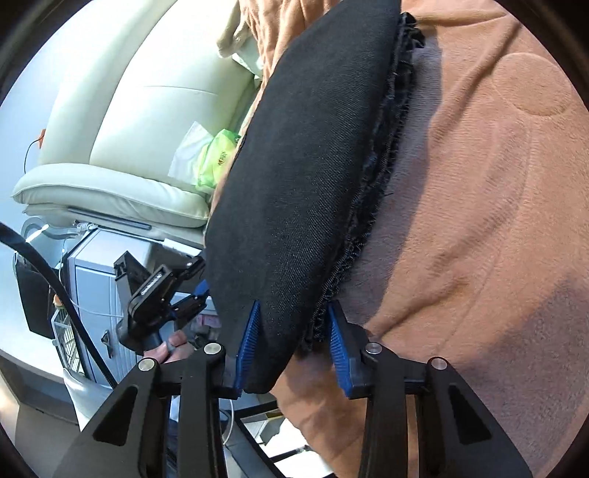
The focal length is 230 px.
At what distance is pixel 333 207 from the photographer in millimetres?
85

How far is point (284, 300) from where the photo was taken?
101 mm

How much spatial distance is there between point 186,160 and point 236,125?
189mm

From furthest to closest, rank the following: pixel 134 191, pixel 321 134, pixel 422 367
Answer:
pixel 134 191, pixel 321 134, pixel 422 367

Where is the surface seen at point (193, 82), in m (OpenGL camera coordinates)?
(-0.240, 0.396, -0.396)

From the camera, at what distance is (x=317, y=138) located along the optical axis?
91mm

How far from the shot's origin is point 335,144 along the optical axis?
8.3cm

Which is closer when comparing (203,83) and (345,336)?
(345,336)

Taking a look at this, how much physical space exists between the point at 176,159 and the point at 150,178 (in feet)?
0.242

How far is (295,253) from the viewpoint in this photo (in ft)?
0.323

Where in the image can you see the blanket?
(479, 221)

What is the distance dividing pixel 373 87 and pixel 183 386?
0.126m

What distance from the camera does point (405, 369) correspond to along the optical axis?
65mm

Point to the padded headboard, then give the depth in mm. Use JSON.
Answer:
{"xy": [122, 110], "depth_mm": 356}

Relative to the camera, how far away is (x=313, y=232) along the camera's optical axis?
92 millimetres

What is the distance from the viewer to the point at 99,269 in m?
0.409

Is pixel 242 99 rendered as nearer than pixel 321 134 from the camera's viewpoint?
No

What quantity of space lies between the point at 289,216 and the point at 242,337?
0.057 meters

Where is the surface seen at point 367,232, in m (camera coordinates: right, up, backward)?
(0.035, 0.007, -0.102)

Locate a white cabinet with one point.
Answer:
(96, 279)

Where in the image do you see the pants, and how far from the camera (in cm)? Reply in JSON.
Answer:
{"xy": [306, 166], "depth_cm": 9.6}
